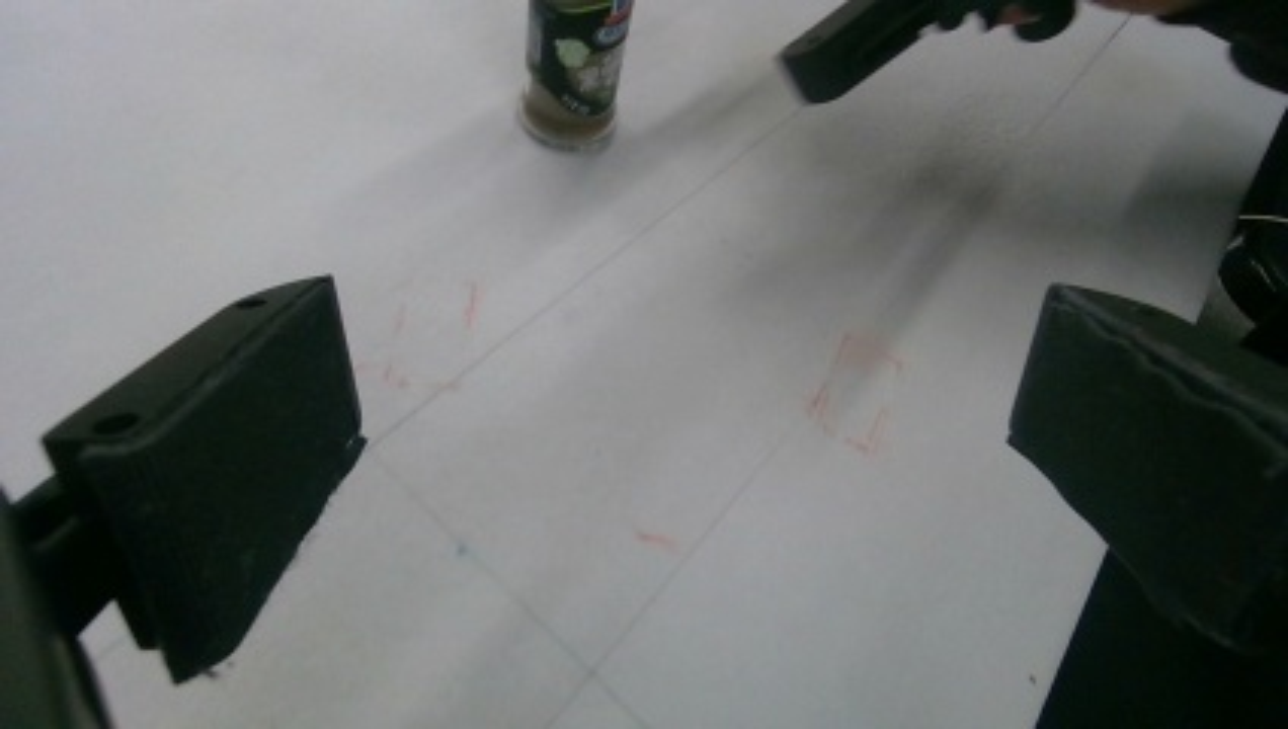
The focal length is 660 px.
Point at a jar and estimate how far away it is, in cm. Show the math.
Location: (572, 71)
Opposite edges: (529, 70), (617, 76)
Apparent size = sqrt((617 - 529)^2 + (76 - 70)^2) = 88 px
Real size: about 3.3 cm
Depth = focal length * real size / apparent size = 660 * 3.3 / 88 = 24.8 cm
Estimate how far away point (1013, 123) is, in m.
0.346
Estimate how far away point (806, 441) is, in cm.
22.6
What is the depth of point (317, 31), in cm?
28.2
